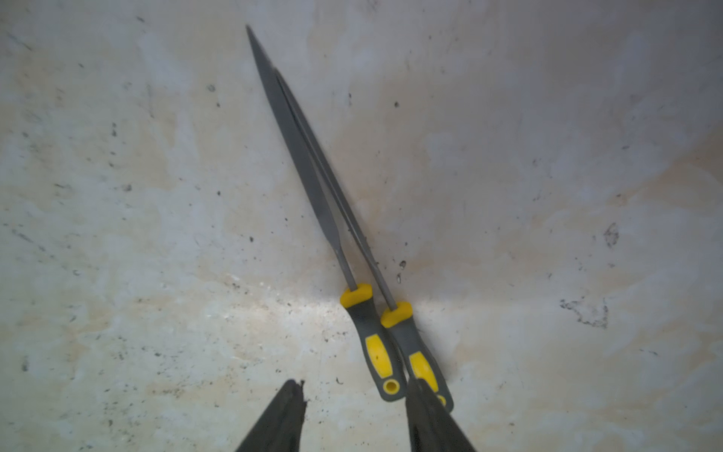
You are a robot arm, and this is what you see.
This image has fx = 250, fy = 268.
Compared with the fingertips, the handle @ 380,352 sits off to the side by 1.1 centimeters right.
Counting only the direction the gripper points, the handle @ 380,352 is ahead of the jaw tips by 2.8 centimeters.
